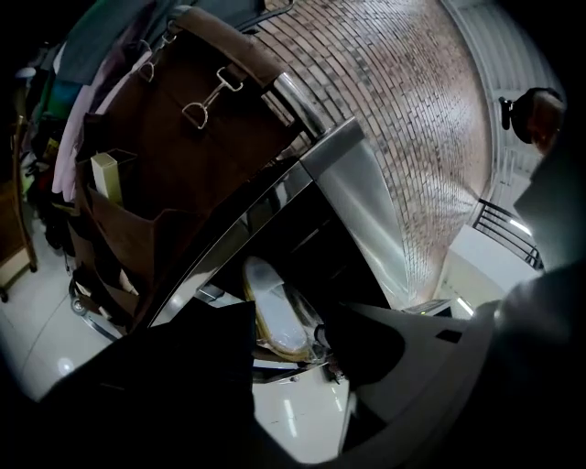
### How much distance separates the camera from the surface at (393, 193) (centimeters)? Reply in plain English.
In camera coordinates, the surface at (393, 193) has a depth of 77.9 centimeters.

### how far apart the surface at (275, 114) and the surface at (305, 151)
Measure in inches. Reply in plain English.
The real-world distance between the surface at (275, 114) and the surface at (305, 151) is approximately 2.2 inches.

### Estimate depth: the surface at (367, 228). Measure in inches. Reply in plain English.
The range from the camera to the surface at (367, 228) is 6.8 inches.

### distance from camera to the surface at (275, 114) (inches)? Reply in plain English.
The estimated depth of the surface at (275, 114) from the camera is 4.7 inches.

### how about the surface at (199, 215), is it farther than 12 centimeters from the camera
Yes

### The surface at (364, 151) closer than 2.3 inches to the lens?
No

